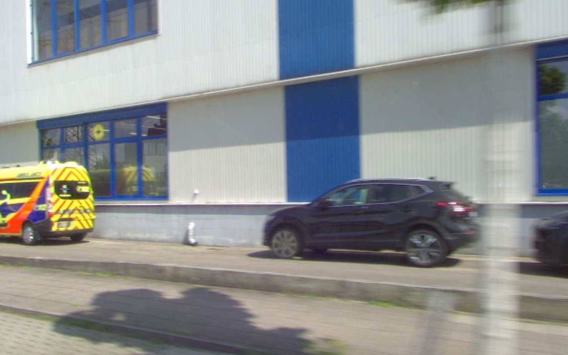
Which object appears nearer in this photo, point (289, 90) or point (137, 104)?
point (289, 90)

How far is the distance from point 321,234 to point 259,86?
464 cm

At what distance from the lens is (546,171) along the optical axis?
1050 cm

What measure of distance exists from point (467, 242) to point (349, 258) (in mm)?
2475

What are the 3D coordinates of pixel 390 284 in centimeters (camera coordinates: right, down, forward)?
(154, 151, 739)

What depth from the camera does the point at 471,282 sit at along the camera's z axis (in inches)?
303

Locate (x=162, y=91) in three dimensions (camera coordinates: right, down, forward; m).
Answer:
(-3.60, -2.43, 14.19)

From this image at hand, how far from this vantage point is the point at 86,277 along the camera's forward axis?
7.35 metres

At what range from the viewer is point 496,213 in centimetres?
273

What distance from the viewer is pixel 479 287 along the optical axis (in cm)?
725

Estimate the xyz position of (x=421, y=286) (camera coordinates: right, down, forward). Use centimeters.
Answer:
(195, 151, 730)

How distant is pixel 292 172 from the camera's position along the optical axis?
1274 cm

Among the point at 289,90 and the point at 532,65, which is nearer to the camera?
the point at 532,65

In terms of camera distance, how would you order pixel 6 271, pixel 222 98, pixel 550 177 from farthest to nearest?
pixel 222 98, pixel 550 177, pixel 6 271

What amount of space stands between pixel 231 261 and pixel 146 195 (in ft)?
18.9

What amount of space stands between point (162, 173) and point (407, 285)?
368 inches

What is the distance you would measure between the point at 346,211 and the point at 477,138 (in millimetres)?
3386

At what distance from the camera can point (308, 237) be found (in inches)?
397

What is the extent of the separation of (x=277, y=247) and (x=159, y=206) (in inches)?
224

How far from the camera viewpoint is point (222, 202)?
13670mm

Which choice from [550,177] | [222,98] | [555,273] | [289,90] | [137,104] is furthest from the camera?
[137,104]

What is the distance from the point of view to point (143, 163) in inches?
595

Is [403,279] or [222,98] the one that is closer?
[403,279]
